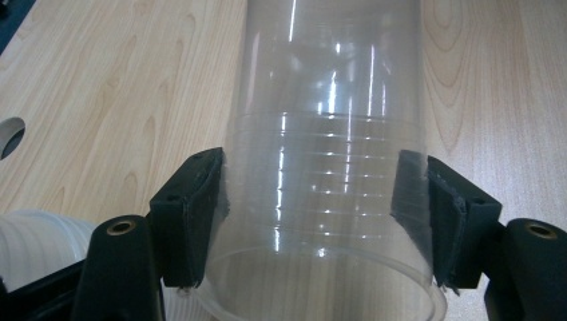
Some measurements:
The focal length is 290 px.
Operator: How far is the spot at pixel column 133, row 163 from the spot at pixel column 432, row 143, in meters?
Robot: 0.217 meters.
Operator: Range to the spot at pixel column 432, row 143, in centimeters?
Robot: 17.6 centimeters.
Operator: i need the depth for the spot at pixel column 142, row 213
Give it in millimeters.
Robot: 208 millimeters.
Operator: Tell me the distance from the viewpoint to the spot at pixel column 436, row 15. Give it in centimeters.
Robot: 21.2 centimeters.
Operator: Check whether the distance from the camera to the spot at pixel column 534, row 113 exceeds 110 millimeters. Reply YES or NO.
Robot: YES.
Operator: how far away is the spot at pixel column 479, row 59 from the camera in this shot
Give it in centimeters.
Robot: 19.0 centimeters.
